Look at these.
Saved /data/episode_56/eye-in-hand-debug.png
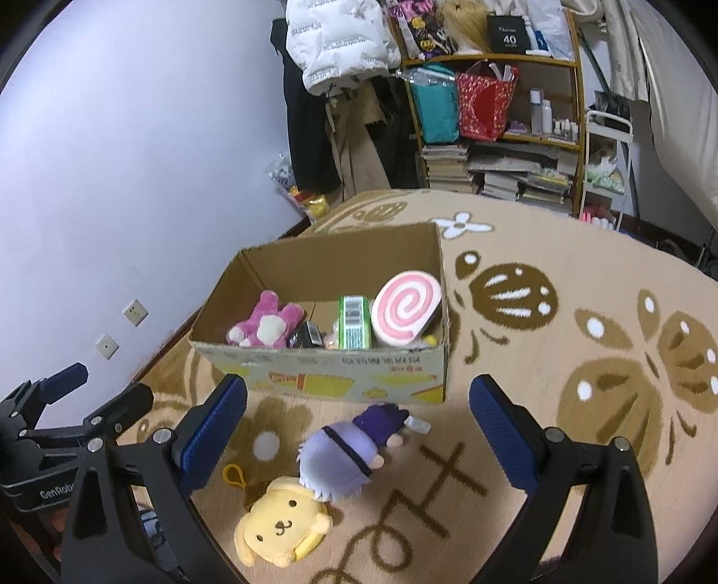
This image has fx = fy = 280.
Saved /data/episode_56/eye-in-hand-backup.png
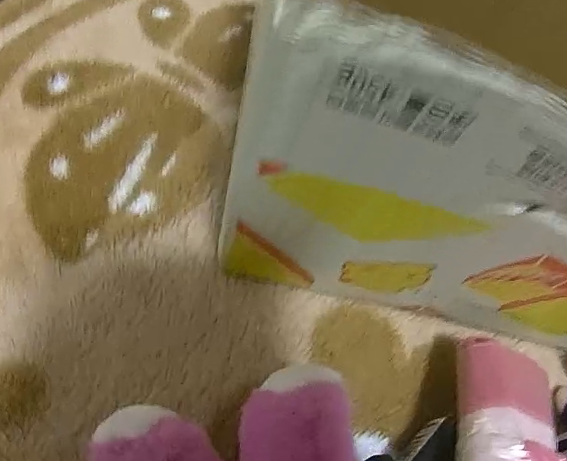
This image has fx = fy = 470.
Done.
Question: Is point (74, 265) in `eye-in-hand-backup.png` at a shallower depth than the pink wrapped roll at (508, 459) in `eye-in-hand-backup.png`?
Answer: No

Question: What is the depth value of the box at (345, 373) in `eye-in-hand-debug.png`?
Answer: 21.6 cm

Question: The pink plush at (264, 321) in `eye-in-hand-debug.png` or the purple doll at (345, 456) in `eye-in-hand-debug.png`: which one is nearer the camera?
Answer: The purple doll

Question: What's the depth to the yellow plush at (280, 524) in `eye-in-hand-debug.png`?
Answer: 16.1 cm

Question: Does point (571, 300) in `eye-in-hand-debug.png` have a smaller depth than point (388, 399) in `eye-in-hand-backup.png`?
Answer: No

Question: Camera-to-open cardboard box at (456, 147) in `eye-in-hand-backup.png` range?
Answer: 8.5 cm

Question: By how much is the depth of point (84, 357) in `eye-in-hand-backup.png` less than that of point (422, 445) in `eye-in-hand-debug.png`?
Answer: 9.2 cm

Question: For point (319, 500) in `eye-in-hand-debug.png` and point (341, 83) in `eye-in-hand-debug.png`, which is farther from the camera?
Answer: Point (341, 83) in `eye-in-hand-debug.png`

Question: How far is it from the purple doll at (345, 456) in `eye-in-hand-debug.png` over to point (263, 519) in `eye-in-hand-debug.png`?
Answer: 9.5 cm

